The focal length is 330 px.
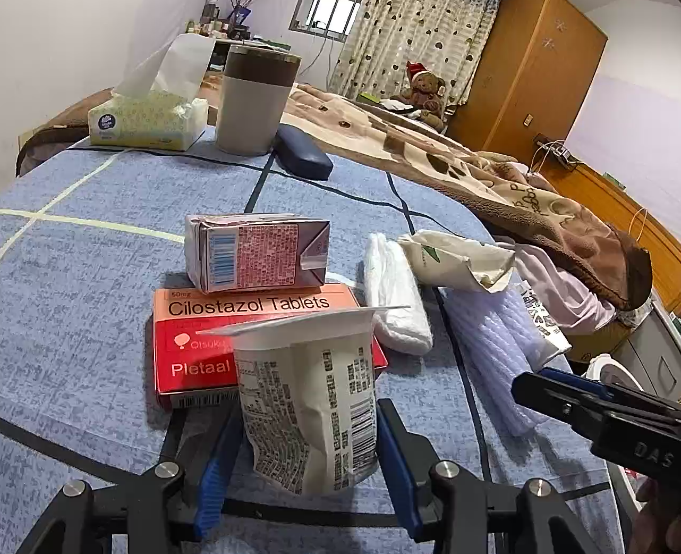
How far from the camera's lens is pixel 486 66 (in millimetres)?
2006

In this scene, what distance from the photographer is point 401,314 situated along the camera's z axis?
7.51 inches

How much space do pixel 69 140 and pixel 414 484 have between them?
736 mm

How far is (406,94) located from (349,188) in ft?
8.208

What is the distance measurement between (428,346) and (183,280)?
152 millimetres

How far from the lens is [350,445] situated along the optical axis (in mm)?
90

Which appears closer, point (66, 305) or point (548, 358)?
point (66, 305)

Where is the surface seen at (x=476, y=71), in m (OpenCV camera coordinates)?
(1.147, -1.724, 2.142)

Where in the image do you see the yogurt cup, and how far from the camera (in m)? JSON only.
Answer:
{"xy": [312, 401], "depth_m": 0.086}

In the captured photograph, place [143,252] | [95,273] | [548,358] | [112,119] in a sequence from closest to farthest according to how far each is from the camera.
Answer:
1. [95,273]
2. [143,252]
3. [548,358]
4. [112,119]

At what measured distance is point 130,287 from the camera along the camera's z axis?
0.159 metres

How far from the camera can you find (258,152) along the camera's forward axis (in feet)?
1.232

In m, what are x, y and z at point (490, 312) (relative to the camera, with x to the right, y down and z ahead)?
(0.106, 0.022, 0.214)

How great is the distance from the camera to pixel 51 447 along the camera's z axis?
0.079 meters

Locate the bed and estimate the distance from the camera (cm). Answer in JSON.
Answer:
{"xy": [46, 321], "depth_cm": 11.9}

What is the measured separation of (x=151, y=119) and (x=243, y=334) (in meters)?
0.337

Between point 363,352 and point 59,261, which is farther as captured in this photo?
point 59,261

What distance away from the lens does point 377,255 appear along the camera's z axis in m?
0.225

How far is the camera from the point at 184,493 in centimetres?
6.0
